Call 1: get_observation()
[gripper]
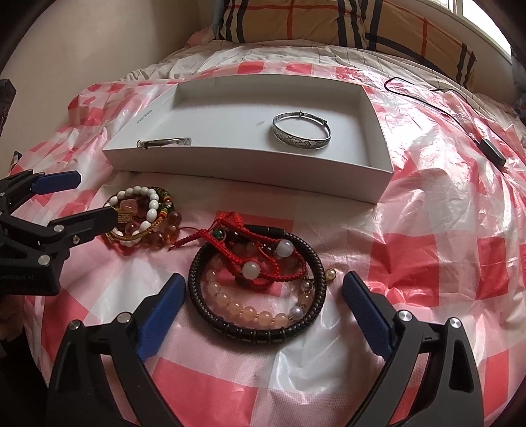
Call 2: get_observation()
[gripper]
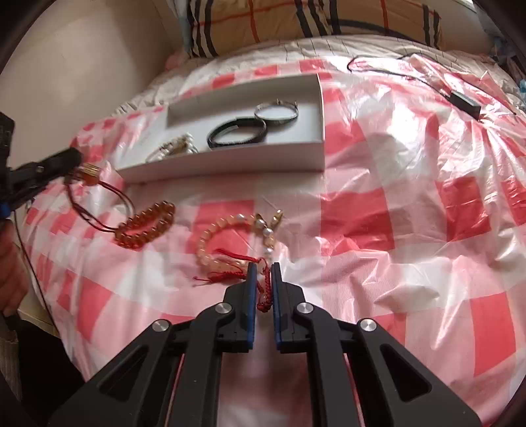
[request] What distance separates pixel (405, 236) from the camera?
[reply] 11.7 centimetres
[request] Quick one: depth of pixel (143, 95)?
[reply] 61.3 centimetres
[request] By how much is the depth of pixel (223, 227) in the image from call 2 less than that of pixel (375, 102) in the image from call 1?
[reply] 6.4 centimetres
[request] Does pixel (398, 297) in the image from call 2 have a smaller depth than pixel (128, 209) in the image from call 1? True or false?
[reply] true
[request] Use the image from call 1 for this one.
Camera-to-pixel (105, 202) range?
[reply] 15.9 centimetres
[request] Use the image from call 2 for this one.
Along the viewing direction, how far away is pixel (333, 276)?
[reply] 11.6 centimetres
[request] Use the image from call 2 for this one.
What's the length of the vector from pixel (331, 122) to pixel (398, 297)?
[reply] 20.1 centimetres
